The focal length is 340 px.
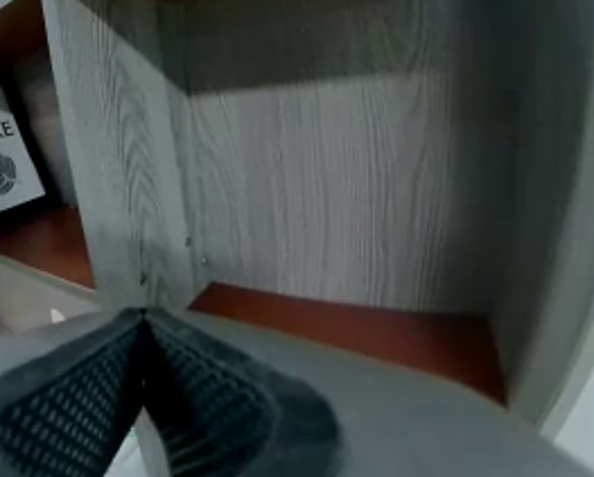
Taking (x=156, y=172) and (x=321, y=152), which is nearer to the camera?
(x=156, y=172)

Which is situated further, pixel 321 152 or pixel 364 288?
pixel 364 288

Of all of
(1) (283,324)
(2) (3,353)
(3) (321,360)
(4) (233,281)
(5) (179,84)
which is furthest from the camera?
(4) (233,281)

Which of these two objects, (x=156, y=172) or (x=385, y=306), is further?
(x=385, y=306)

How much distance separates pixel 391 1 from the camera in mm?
205

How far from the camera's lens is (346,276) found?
308 mm

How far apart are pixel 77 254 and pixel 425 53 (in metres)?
0.308

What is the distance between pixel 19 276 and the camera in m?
0.484

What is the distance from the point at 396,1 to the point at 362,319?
0.769ft

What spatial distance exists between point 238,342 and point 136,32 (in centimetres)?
21.3

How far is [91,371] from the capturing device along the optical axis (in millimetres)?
76

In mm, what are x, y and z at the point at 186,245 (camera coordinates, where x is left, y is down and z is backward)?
(94, 9, -295)

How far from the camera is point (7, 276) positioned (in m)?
0.502

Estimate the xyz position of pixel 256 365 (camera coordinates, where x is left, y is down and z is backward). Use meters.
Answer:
(0.008, 0.030, -0.085)

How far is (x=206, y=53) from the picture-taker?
243 millimetres

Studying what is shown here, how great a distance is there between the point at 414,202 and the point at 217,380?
0.217 m

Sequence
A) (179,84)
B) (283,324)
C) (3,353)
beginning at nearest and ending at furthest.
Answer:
(3,353), (179,84), (283,324)

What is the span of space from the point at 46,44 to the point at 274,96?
0.264 m

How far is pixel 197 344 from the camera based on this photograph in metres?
0.091

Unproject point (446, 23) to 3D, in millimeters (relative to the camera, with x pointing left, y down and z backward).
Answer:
(-108, -127, -206)

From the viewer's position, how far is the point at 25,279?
479mm

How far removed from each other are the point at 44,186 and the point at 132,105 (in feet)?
0.833

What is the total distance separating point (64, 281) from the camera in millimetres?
220
